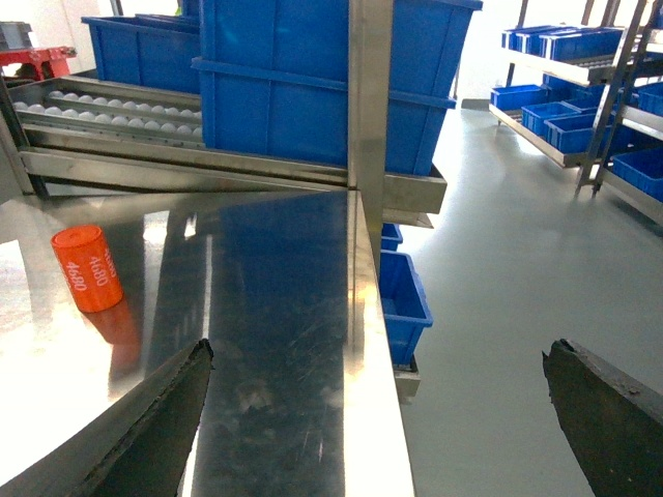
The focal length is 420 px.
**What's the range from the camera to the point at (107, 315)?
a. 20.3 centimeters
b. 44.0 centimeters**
b. 44.0 centimeters

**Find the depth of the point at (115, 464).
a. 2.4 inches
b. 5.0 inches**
a. 2.4 inches

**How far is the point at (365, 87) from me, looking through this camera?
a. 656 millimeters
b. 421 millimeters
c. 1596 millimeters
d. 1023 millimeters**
a. 656 millimeters

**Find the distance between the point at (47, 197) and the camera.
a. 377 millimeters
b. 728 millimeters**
b. 728 millimeters

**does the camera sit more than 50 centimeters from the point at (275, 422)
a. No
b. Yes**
a. No

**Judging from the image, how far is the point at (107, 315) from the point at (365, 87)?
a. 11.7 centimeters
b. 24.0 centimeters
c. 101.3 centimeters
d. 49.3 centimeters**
d. 49.3 centimeters

